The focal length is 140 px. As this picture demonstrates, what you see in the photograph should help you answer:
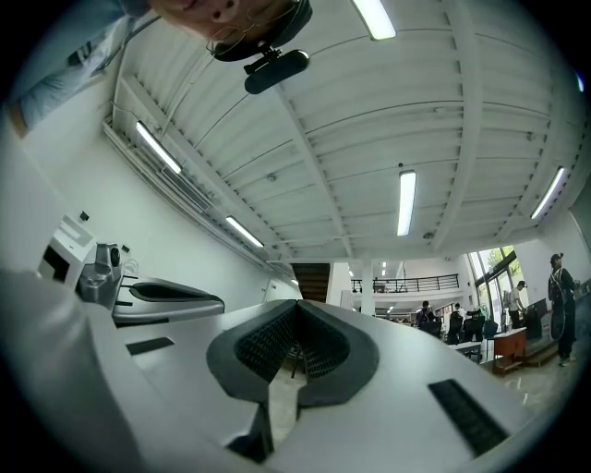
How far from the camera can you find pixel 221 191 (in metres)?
2.331

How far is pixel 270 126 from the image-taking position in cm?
142.1

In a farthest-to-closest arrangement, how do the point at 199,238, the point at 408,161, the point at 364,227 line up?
the point at 199,238 > the point at 364,227 > the point at 408,161

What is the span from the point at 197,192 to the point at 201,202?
0.267 metres

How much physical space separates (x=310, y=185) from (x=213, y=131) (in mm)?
1616

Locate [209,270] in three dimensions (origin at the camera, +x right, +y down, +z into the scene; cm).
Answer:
(-243.6, 107.5, 349.7)

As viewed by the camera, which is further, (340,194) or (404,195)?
(340,194)

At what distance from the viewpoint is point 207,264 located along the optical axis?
347.8cm

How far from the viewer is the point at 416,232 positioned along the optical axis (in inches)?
89.87

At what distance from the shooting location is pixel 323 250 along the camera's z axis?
3.670 metres

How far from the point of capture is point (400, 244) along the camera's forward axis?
2731 mm

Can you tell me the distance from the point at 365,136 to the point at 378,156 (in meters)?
0.306

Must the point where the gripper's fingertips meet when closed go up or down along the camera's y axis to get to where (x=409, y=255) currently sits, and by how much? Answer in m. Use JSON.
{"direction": "down", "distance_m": 0.469}

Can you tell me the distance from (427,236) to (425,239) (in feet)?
3.104

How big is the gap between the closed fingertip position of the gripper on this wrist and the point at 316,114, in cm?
172.6

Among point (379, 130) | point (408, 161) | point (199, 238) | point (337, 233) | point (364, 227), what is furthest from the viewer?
point (199, 238)

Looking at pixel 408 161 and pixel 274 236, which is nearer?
pixel 408 161

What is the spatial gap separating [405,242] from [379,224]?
944mm

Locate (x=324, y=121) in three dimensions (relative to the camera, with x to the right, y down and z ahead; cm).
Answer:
(30.5, -118.7, 126.7)

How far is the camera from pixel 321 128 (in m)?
1.340

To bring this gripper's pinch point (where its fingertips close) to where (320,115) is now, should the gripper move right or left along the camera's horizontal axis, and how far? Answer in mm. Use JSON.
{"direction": "right", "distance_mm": 268}

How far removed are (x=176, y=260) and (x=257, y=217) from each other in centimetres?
231.8

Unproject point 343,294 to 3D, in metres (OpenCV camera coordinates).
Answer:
(1.463, 1.949, 4.055)

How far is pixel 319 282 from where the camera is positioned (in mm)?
4378

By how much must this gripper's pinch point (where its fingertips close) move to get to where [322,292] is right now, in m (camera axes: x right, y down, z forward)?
(0.901, 1.987, 4.363)

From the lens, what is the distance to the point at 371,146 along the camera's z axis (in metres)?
1.352
